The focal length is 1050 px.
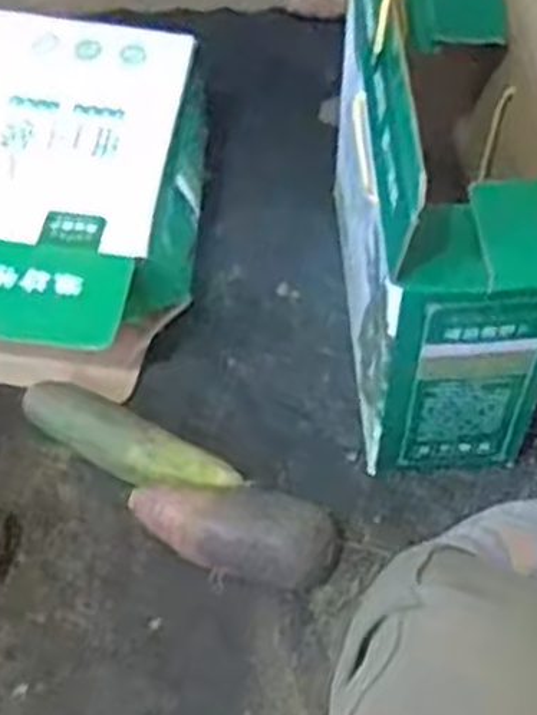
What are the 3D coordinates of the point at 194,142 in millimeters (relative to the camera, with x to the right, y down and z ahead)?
(-69, -204, 1027)

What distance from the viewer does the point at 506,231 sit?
784 mm

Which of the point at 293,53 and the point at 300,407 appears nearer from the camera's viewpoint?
the point at 300,407

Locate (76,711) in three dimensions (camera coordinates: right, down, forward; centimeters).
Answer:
(-15.0, 27.7, 81.8)

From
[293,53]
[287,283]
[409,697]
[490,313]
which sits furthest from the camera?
[293,53]

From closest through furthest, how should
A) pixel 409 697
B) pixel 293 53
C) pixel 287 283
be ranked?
pixel 409 697
pixel 287 283
pixel 293 53

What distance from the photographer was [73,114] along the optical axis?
100.3 centimetres

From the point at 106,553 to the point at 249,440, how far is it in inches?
6.34

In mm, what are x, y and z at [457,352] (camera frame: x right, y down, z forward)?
(143, -4, 789)

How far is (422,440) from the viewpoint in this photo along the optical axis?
89.1cm

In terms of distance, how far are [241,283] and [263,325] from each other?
61mm

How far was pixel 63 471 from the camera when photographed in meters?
0.944

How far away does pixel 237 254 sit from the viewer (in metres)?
1.093

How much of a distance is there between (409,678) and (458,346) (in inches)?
15.48

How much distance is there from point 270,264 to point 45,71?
0.279 m

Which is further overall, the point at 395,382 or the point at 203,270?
the point at 203,270

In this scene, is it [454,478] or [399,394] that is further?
[454,478]

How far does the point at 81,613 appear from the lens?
0.866 meters

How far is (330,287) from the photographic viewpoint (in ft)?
3.483

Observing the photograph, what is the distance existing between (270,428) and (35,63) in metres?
0.410

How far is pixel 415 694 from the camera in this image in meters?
0.423

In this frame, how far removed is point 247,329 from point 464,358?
0.285 meters

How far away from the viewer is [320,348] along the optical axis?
1014 mm
